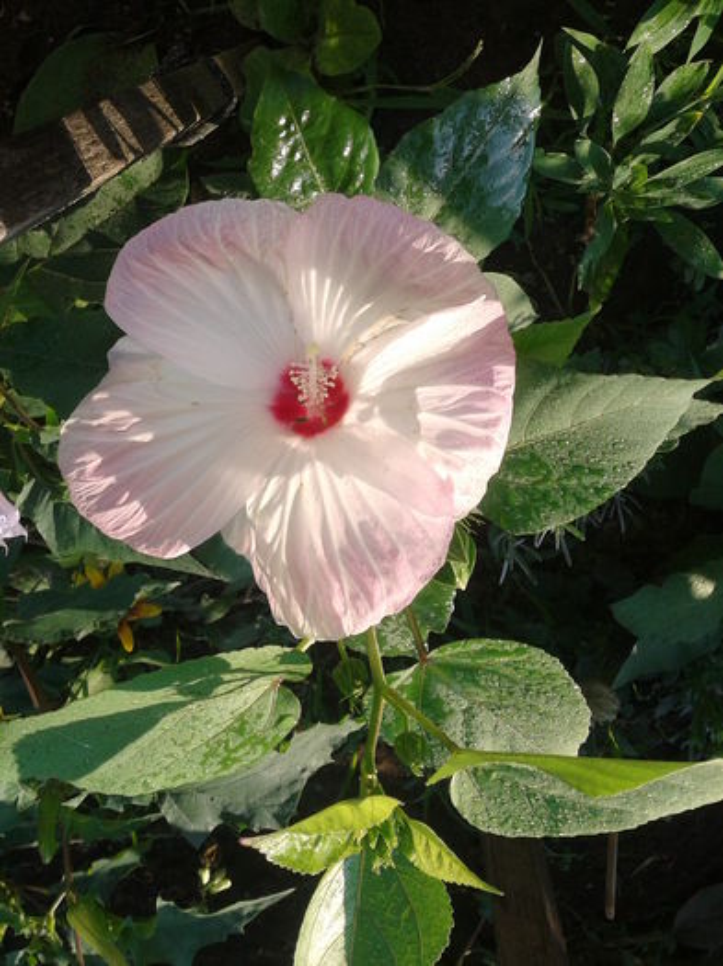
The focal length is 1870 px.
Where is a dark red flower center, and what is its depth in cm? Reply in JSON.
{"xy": [309, 396], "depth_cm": 85.9}
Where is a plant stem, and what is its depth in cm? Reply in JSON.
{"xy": [374, 714], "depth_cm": 95.4}
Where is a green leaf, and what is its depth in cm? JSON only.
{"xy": [578, 442], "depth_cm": 95.9}
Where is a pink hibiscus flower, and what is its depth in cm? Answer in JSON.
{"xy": [298, 402], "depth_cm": 87.0}
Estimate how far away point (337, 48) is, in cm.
123.5
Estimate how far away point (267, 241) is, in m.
0.836
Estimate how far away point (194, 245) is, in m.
0.828
